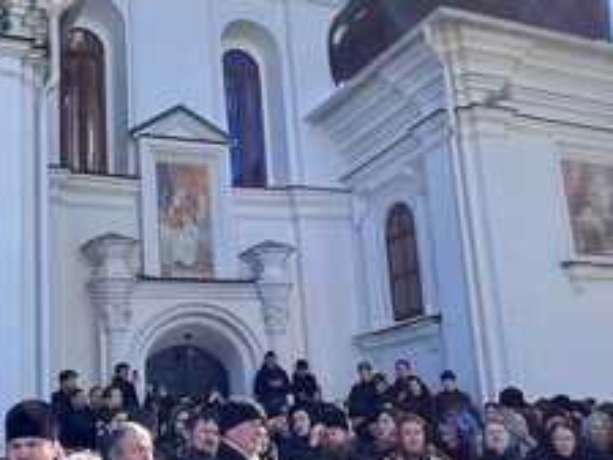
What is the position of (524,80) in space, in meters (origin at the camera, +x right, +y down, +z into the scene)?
(3.47, -2.40, 13.49)

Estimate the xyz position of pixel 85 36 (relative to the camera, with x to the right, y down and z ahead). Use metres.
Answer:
(-3.98, -3.42, 13.90)

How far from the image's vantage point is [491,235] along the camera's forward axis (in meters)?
12.0

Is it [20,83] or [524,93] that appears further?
[524,93]

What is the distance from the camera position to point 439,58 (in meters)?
12.7

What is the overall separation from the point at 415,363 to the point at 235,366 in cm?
285

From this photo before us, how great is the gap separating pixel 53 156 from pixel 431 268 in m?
6.20

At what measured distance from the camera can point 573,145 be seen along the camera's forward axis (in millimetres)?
13689

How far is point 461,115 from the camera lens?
12465mm

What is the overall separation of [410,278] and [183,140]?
4.37 metres

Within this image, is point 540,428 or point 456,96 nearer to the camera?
point 540,428

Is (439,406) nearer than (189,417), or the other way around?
(189,417)

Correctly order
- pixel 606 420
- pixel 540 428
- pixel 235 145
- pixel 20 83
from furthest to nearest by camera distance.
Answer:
1. pixel 235 145
2. pixel 20 83
3. pixel 540 428
4. pixel 606 420

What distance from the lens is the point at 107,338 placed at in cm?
1132

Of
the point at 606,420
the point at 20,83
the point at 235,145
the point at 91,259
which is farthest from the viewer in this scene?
the point at 235,145

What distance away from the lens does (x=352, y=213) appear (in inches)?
566

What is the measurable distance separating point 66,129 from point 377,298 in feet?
19.5

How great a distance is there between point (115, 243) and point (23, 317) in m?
3.12

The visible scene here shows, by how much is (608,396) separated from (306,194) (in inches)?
229

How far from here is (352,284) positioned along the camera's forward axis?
13.9 metres

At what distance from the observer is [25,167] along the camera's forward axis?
9.06 m

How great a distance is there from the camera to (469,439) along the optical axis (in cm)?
616

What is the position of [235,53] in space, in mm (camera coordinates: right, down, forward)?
(-1473, -3467, 15745)
